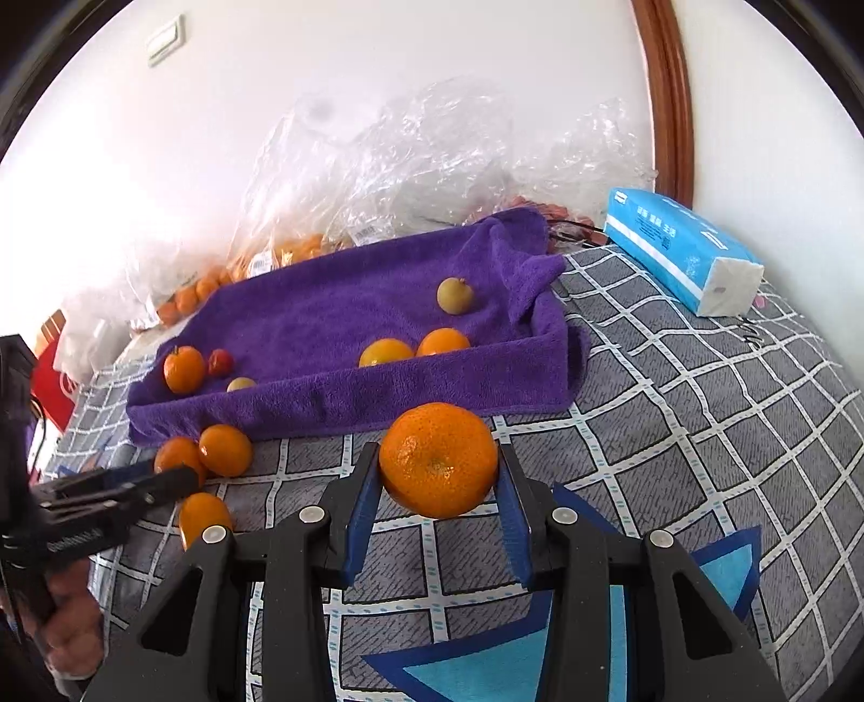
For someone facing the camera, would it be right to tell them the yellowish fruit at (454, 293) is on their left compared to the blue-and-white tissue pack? No
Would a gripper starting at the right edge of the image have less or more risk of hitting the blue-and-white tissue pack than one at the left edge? More
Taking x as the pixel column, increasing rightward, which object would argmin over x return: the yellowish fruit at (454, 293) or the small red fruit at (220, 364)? The small red fruit
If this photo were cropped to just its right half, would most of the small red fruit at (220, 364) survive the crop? No
